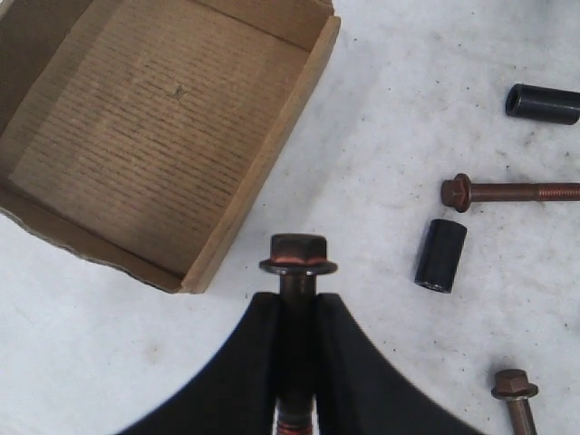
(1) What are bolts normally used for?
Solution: Bolts are used to fasten parts together.
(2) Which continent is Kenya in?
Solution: Kenya is in Africa.
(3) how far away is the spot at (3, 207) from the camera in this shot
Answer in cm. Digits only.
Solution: 20.6
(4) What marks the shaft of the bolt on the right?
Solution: Ridged screw threads
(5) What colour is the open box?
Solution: The open box is brown.
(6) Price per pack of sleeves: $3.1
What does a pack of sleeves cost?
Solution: $3.1 per pack
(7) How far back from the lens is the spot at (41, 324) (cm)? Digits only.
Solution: 22.6
